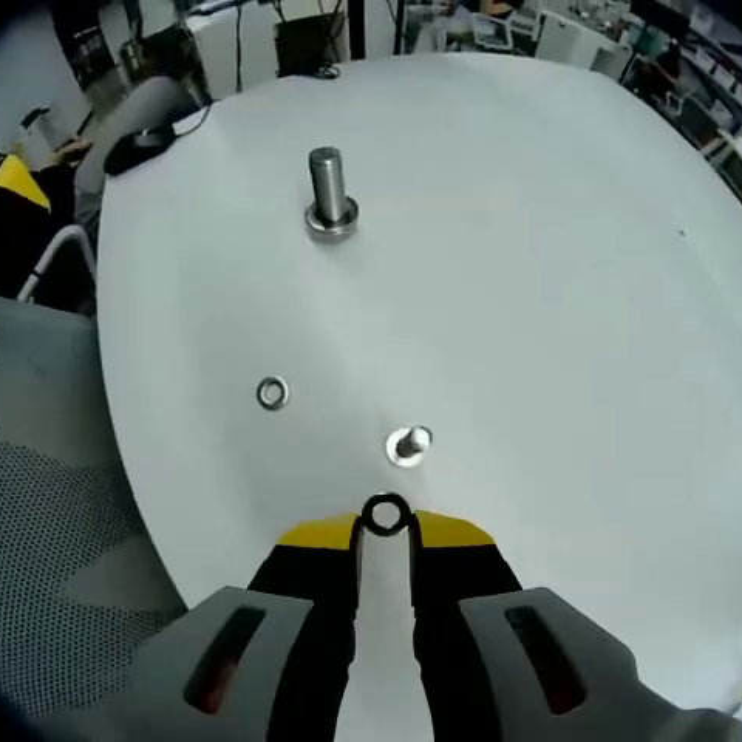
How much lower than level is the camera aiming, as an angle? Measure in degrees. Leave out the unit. 73
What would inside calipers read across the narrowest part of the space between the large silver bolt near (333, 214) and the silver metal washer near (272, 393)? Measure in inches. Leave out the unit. 3.8
